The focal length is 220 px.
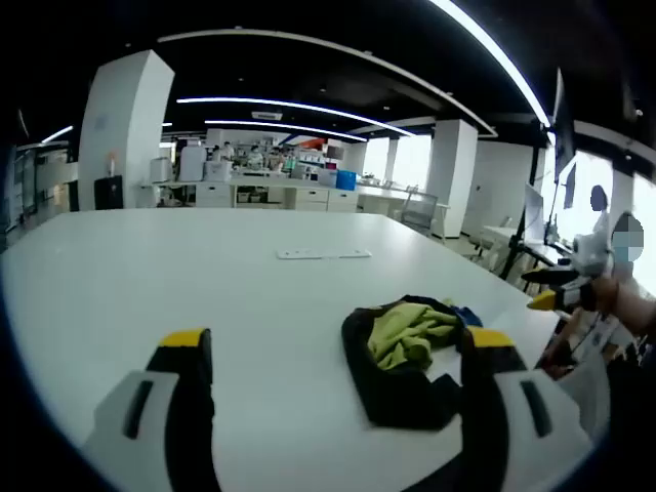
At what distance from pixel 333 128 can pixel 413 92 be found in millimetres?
3619

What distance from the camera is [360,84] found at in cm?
347.0

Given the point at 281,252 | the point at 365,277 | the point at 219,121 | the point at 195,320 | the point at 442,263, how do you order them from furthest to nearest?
1. the point at 219,121
2. the point at 442,263
3. the point at 281,252
4. the point at 365,277
5. the point at 195,320

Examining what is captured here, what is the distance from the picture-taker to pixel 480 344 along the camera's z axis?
0.075 meters

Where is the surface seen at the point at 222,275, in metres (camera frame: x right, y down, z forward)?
(-0.259, 0.081, 0.447)

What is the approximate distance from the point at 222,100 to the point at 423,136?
543.4 cm

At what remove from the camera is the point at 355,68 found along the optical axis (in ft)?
8.977

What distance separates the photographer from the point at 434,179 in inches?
177.16

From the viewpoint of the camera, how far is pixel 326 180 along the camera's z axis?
3076mm

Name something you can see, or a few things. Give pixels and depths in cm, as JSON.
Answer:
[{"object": "crumpled garment", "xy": [411, 356], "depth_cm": 26.5}, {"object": "white table", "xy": [185, 267], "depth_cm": 43.8}, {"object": "flat pale strip", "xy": [323, 253], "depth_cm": 66.0}]

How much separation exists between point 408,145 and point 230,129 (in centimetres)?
579.1

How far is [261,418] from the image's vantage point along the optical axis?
17.2 cm

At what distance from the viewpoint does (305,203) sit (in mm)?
2548

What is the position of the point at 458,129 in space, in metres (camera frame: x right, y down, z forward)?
(2.660, -2.380, 3.669)

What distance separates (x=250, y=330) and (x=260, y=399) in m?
0.130

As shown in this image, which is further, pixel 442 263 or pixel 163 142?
pixel 163 142

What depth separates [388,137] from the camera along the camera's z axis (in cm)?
631.1

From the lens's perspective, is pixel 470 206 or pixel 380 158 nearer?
pixel 470 206
